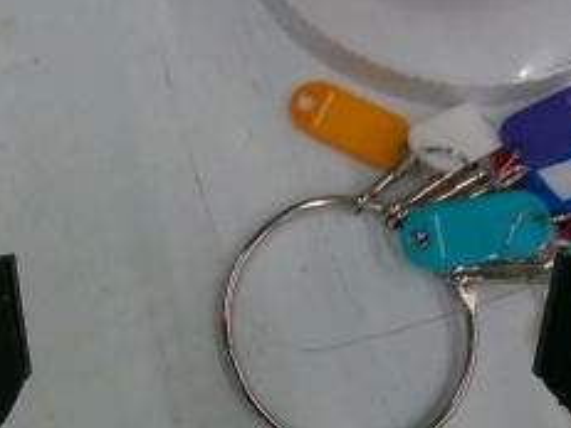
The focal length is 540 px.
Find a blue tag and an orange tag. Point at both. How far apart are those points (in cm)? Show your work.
Blue tag: pixel (461, 233), depth ≈ 17.4 cm
Orange tag: pixel (359, 127), depth ≈ 19.3 cm
Gap in the image plane ≈ 4.8 cm
Depth gap = 19.3 − 17.4 = 1.9 cm
Total distance = √(gap in the image plane² + depth gap²) = √(4.8² + 1.9²) = 5.2 cm
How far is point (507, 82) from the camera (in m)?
0.187
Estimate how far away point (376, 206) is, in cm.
18.7
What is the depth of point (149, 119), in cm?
19.7
